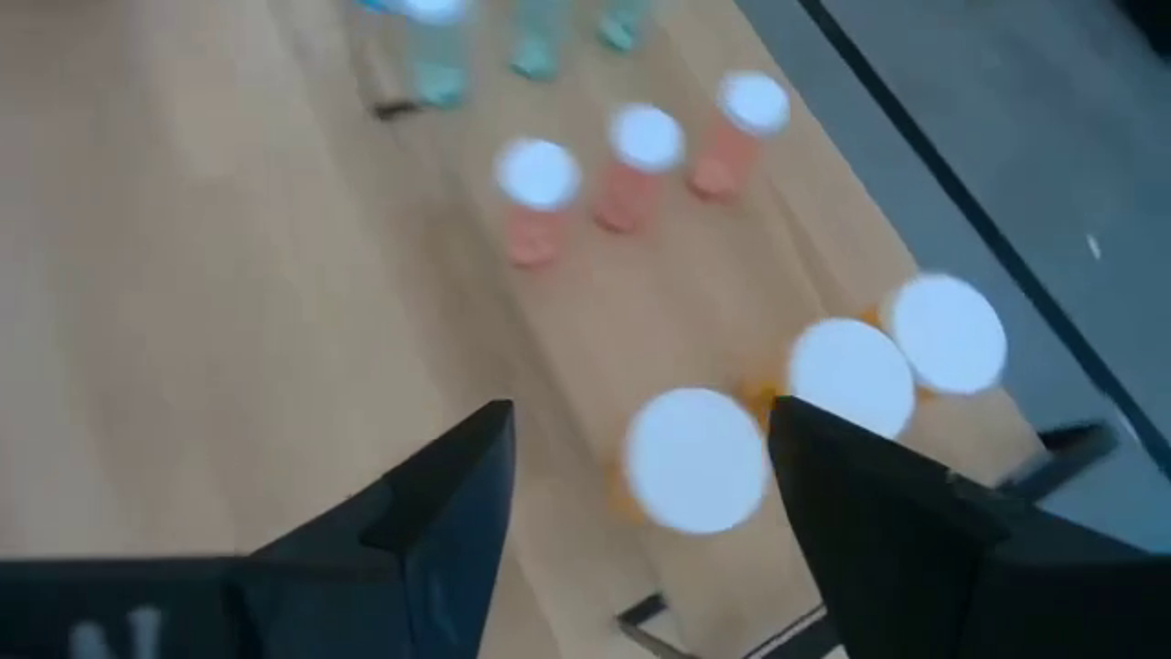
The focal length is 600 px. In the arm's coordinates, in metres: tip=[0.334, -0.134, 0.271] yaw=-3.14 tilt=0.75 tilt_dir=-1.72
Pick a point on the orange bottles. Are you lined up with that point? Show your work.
Orange bottles: pixel (846, 374)
Where the gripper would land if it went straight down: (532, 525)
Offset right in the picture ≈ 0.091 m
Offset up in the picture ≈ 0.037 m
Picture right, in the arm's axes = (cos(yaw), sin(yaw)) = (cos(-3.14), sin(-3.14)) = (-1.000, -0.002)
Picture up, in the arm's axes = (-sin(yaw), cos(yaw)) = (0.002, -1.000)
Move = offset right · picture right + offset up · picture up = 0.091 · (-1.000, -0.002) + 0.037 · (0.002, -1.000) = (-0.091, -0.037) m
New position = tip + move = (0.334, -0.134) + (-0.091, -0.037) = (0.243, -0.171) m
Distance to move = √((-0.091)² + (-0.037)²) = 0.098 m
Lined up (within 0.02 m)? 0.098 ≥ 0.02, so no
